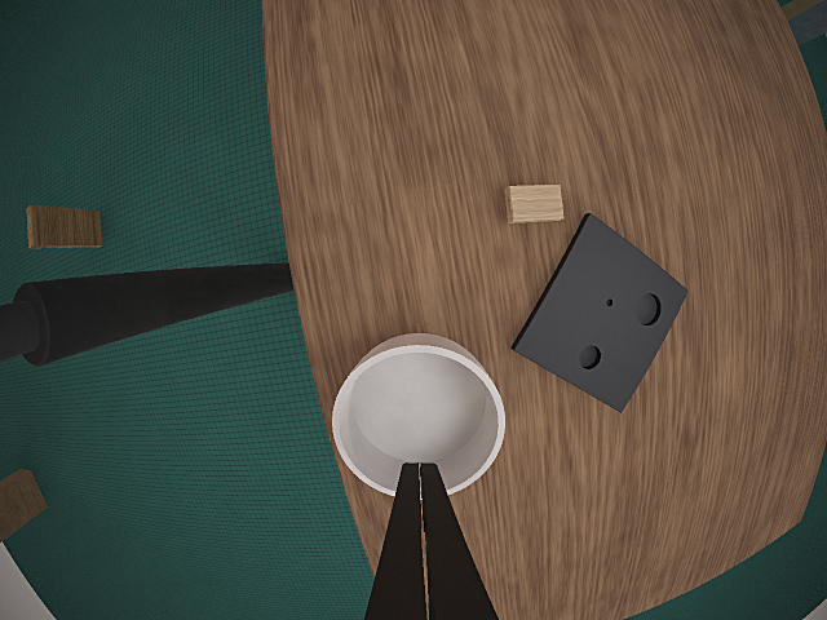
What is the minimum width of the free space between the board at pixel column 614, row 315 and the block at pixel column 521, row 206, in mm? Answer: About 16 millimetres
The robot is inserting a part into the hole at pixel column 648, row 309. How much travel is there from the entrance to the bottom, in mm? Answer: About 6 millimetres
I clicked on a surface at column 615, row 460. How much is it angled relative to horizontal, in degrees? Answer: About 0°
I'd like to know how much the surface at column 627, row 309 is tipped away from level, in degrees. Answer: About 0°
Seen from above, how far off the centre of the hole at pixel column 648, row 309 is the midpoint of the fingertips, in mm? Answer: About 181 millimetres
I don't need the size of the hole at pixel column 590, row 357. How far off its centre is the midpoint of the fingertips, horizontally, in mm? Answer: About 125 millimetres
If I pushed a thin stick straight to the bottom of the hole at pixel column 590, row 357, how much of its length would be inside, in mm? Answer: About 7 millimetres
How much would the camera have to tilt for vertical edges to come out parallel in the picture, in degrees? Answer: About 82°
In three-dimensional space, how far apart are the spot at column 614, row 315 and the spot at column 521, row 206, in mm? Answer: About 104 millimetres
